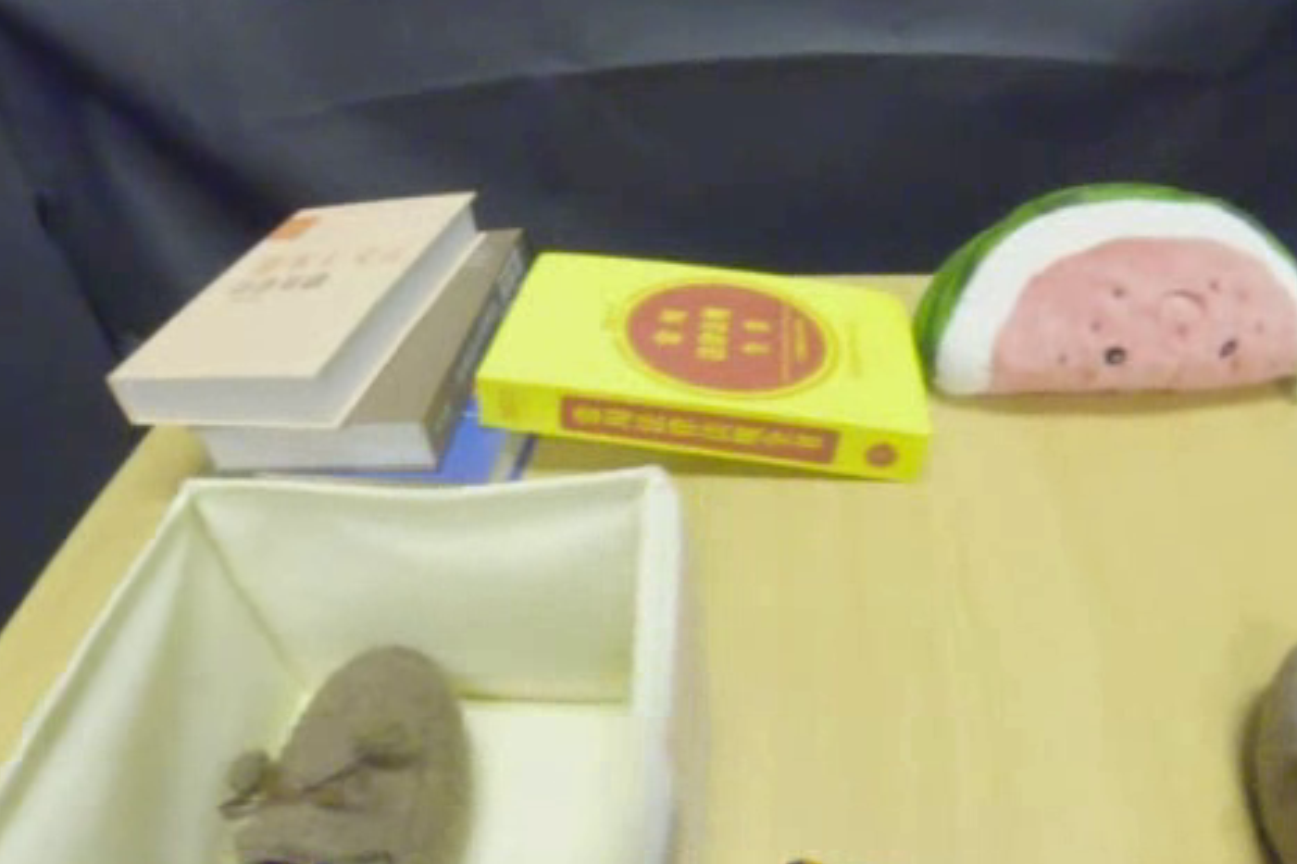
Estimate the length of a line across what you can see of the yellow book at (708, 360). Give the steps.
Real span ≈ 25.8 cm
Edges: (499, 333), (923, 389)
Span in the image = √((923 − 499)² + (389 − 333)²) = 428 px
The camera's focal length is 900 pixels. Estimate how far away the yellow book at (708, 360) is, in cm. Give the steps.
Depth = focal length × real span / span in the image = 900 × 25.8 / 428 = 54.3 cm
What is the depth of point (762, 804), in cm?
33.8
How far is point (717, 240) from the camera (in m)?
0.808
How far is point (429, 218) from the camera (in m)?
0.637
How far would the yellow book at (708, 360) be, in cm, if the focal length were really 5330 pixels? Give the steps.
Depth = focal length × real span / span in the image = 5330 × 25.8 / 428 = 321.3 cm
